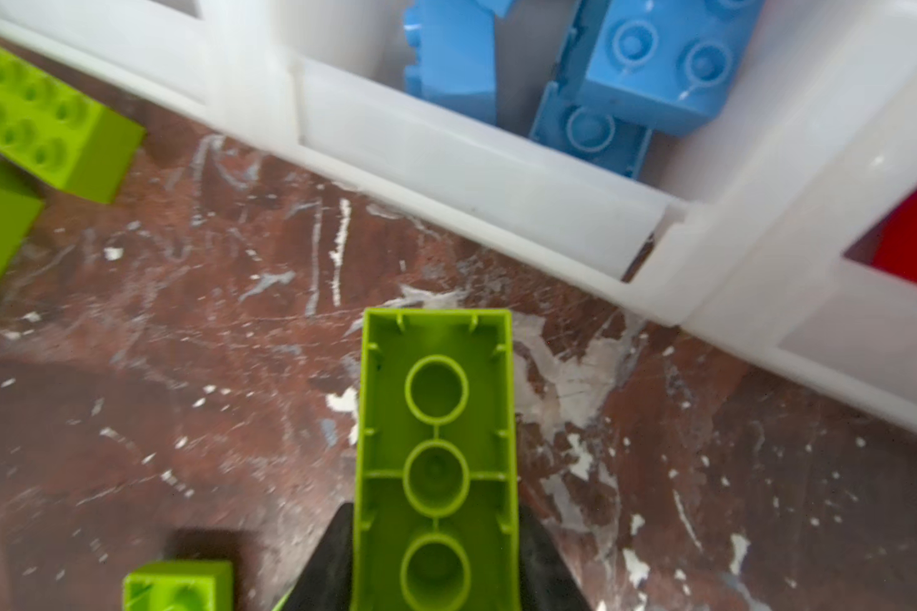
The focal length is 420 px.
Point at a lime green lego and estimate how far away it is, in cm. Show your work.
Pixel: (30, 117)
Opposite edges: (16, 163), (61, 82)
Span in the image = sqrt((61 - 16)**2 + (163 - 82)**2) = 93 px
Actual span ~ 3.2 cm
Distance from the camera = focal length * actual span / span in the image = 420 * 3.2 / 93 = 14.5 cm
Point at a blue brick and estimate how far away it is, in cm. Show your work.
Pixel: (447, 23)
Opposite edges: (406, 37), (494, 36)
Span in the image = sqrt((494 - 406)**2 + (37 - 36)**2) = 88 px
Actual span ~ 2.5 cm
Distance from the camera = focal length * actual span / span in the image = 420 * 2.5 / 88 = 11.9 cm
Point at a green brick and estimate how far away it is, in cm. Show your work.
Pixel: (176, 593)
Opposite edges: (123, 607), (233, 607)
Span in the image = 233 - 123 = 110 px
Actual span ~ 3.5 cm
Distance from the camera = focal length * actual span / span in the image = 420 * 3.5 / 110 = 13.4 cm
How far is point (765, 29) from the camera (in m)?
0.09
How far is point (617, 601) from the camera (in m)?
0.12
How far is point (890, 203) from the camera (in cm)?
6.6
